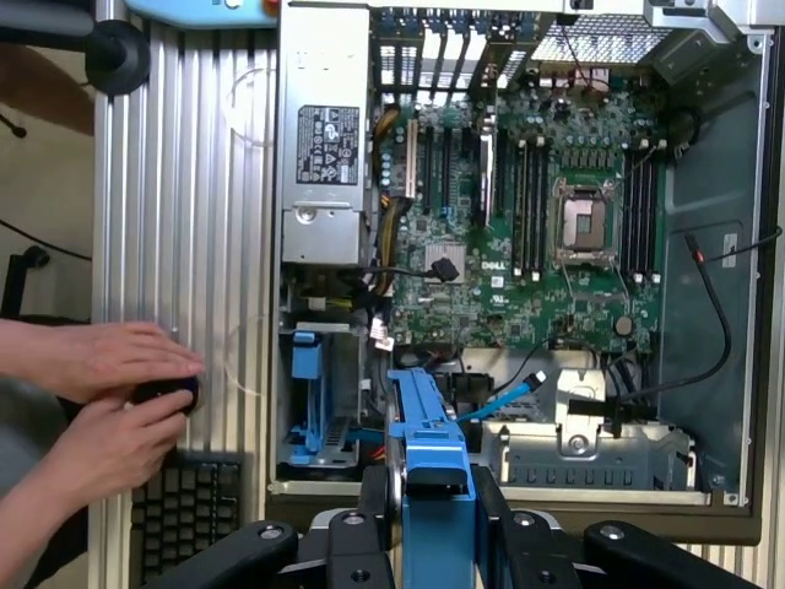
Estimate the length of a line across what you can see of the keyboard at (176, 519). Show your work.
Actual size ≈ 12.1 cm
Endpoints: (131, 519), (239, 519)
Size in pixels = 239 - 131 = 108 px
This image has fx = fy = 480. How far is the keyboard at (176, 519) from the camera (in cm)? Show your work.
Depth = focal length · actual size / size in pixels = 480 · 12.1 / 108 = 53.8 cm
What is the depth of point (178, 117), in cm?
56.8
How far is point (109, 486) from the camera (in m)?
0.475
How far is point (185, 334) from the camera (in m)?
0.572
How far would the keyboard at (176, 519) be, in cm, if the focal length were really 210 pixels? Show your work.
Depth = focal length · actual size / size in pixels = 210 · 12.1 / 108 = 23.5 cm
